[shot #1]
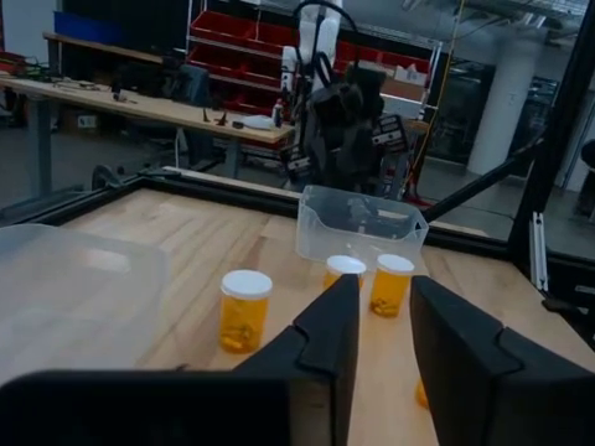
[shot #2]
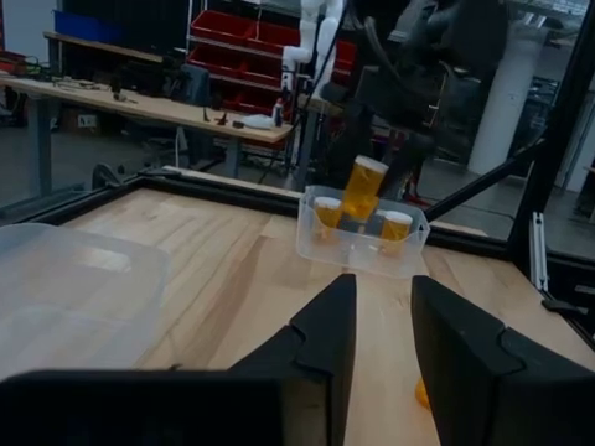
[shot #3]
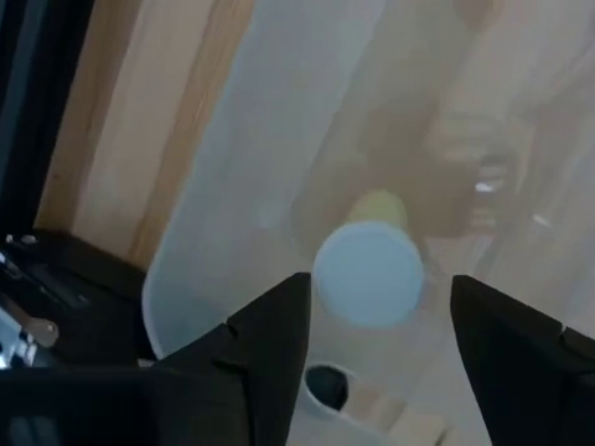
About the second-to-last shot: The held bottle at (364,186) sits 0.391 meters from the gripper's fingertips.
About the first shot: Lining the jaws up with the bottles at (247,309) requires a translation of 0.104 meters left and 0.135 meters down.
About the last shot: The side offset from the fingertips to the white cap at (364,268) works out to 0.007 meters left.
